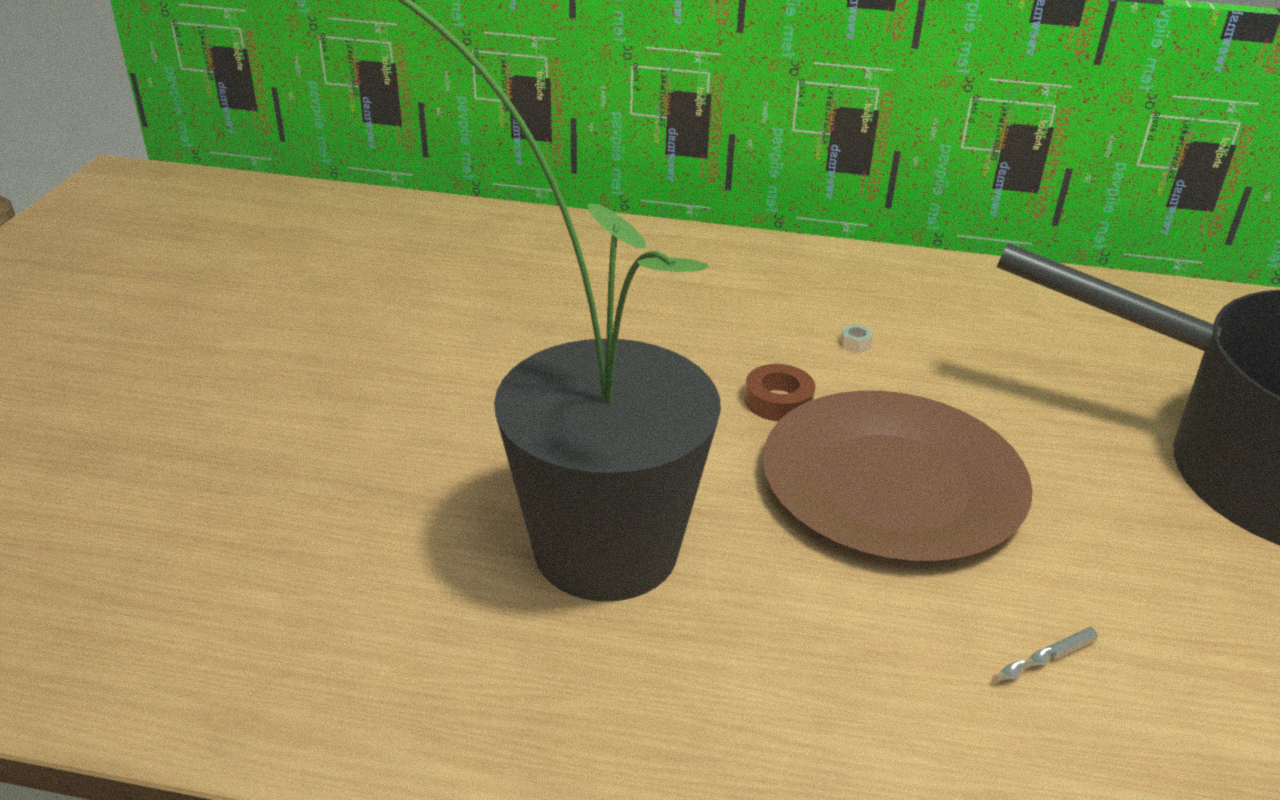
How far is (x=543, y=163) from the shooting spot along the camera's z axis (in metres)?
0.667

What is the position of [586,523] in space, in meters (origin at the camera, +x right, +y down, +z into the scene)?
(-0.034, 0.079, 0.738)

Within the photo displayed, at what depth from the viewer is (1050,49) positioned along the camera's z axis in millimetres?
1181

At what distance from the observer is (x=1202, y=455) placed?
0.893 metres

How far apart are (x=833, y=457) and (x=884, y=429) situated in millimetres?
59

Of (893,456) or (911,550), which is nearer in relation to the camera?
(911,550)

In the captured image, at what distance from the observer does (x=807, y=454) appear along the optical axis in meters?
0.921

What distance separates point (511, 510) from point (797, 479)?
0.220m

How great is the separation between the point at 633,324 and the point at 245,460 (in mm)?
370

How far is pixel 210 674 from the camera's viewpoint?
73.8cm

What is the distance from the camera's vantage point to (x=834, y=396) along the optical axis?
0.970 metres

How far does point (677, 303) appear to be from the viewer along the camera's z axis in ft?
3.669

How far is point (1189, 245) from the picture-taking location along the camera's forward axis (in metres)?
1.272

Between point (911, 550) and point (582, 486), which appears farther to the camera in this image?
point (911, 550)

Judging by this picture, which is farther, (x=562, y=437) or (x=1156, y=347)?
(x=1156, y=347)

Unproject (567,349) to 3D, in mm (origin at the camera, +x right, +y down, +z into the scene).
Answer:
(-51, -35, 808)

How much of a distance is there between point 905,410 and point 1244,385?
25.1 centimetres
